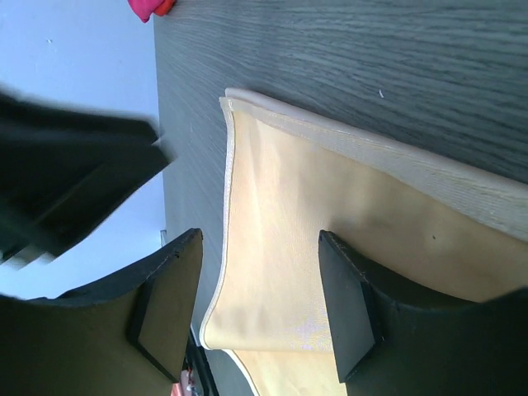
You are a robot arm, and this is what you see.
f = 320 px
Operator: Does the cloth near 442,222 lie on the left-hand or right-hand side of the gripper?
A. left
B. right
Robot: B
